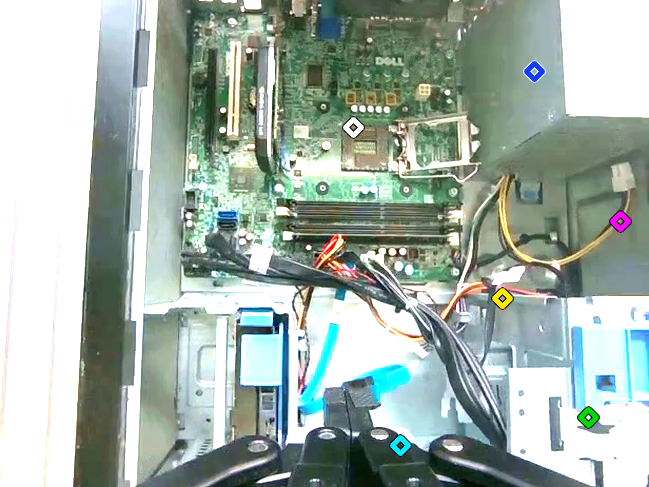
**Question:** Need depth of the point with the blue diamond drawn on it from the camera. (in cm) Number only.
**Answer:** 27.7

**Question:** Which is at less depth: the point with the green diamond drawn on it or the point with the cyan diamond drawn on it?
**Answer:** point with the cyan diamond drawn on it

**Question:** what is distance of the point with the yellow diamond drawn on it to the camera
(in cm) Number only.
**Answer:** 28.9

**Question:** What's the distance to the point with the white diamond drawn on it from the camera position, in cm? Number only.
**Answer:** 37.7

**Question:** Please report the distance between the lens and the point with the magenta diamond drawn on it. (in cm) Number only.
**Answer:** 32.5

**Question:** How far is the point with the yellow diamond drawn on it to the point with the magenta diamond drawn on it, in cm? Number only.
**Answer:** 12.6

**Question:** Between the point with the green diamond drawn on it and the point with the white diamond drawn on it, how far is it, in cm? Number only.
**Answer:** 27.6

